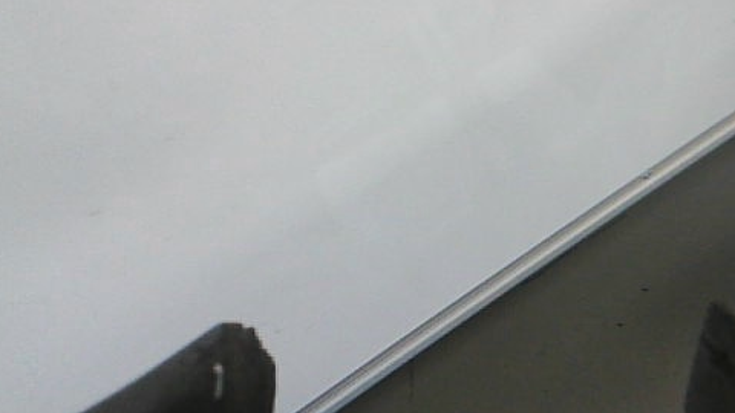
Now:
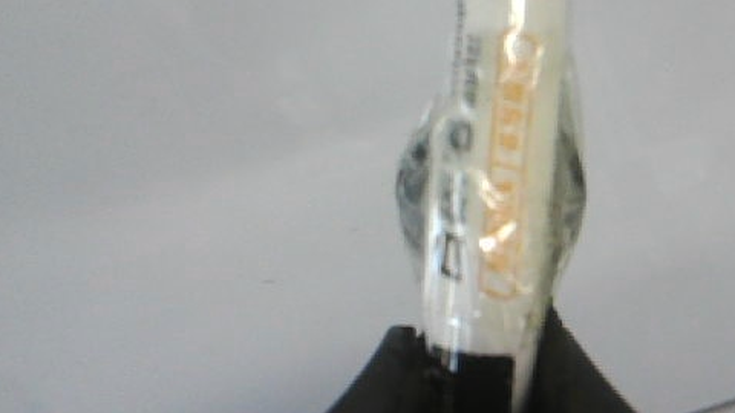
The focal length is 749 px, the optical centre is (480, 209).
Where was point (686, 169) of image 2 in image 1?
[466, 15]
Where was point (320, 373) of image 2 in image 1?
[172, 298]
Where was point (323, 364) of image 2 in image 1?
[173, 288]
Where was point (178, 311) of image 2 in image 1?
out of view
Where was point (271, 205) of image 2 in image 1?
[65, 131]
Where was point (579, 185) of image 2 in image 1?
moved
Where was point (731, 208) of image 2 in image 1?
[517, 46]
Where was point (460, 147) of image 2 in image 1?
out of view
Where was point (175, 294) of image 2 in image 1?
out of view
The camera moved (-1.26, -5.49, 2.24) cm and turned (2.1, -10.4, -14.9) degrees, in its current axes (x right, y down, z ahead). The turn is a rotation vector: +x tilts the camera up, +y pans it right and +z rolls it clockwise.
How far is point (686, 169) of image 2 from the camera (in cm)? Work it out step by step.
In image 1: (466, 15)
Lens distortion: small
Corrected for the turn = (466, 15) rotated by (-2.1, 10.4, 14.9) degrees = (649, 61)
Shift in y = 61 − 169 = -108 px
Pixels from centre = 61 − 209 = -148 px
Depth = (focal length × move down − pixels from centre × move ahead) / shift = (749 × (-5.49) − (-148) × 2.24) / (-108) = (-4112.01 − (-331.52)) / (-108) = -3780.49 / (-108) = 35.0 cm
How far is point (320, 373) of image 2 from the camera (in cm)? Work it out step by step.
In image 1: (172, 298)
Lens distortion: small
Corrected for the turn = (172, 298) rotated by (-2.1, 10.4, 14.9) degrees = (304, 259)
Shift in y = 259 − 373 = -114 px
Pixels from centre = 259 − 209 = 50 px
Depth = (focal length × move down − pixels from centre × move ahead) / shift = (749 × (-5.49) − 50 × 2.24) / (-114) = (-4112.01 − 112) / (-114) = -4224.01 / (-114) = 37.1 cm
